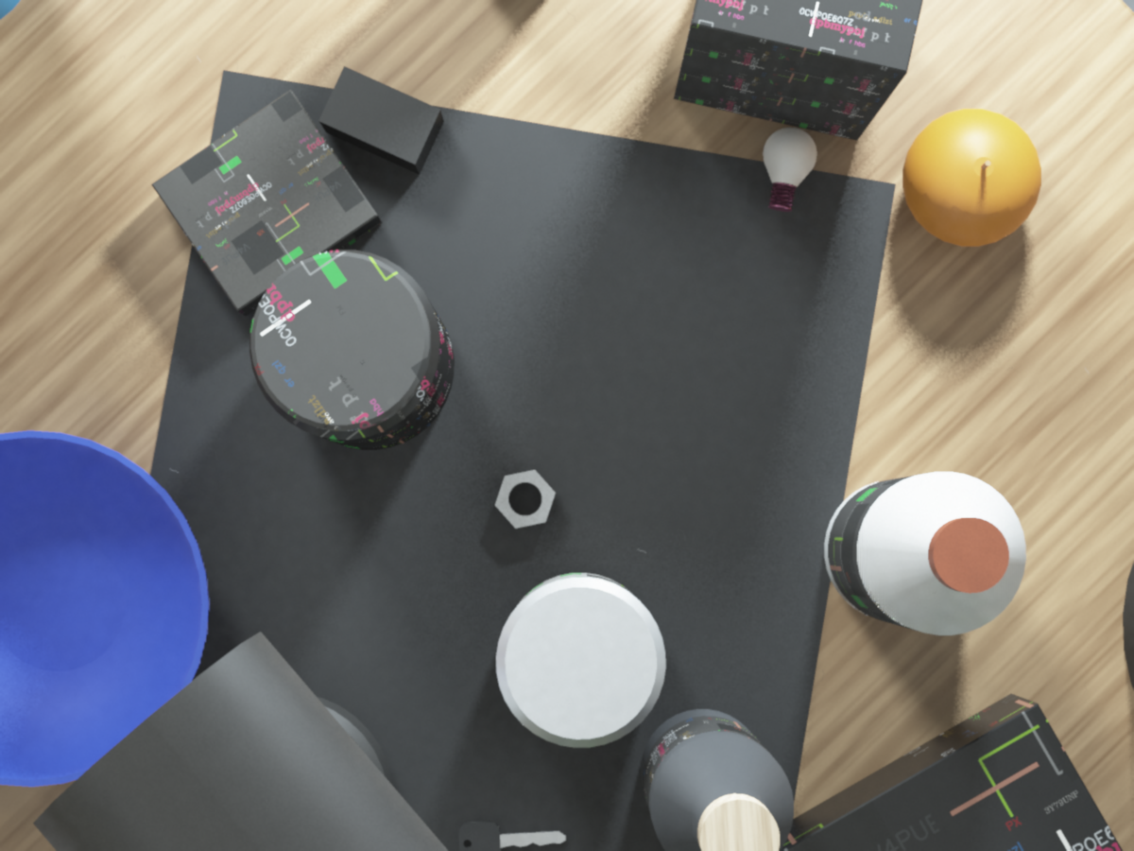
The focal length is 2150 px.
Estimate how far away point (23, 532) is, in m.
1.042
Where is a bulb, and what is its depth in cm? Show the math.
Pixel: (788, 164)
Edges: (790, 128), (790, 211)
Size in pixels = 211 - 128 = 83 px
Real size ≈ 4.0 cm
Distance = focal length · real size / size in pixels = 2150 · 4.0 / 83 = 103.6 cm
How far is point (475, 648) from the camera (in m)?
1.044
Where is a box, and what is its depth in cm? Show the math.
Pixel: (266, 200)
Edges: (197, 251), (335, 156)
Size in pixels = √((335 - 197)² + (251 - 156)²) = 168 px
Real size ≈ 8.0 cm
Distance = focal length · real size / size in pixels = 2150 · 8.0 / 168 = 102.4 cm
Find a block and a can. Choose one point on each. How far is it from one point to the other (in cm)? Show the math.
Block: pixel (382, 120), depth ≈ 102.6 cm
Can: pixel (580, 661), depth ≈ 93.4 cm
Offset across the image ≈ 26.5 cm
Depth offset = 102.6 - 93.4 = 9.2 cm
Total distance = √(offset across the image² + depth offset²) = √(26.5² + 9.2²) = 28.1 cm
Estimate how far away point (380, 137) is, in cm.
102.6
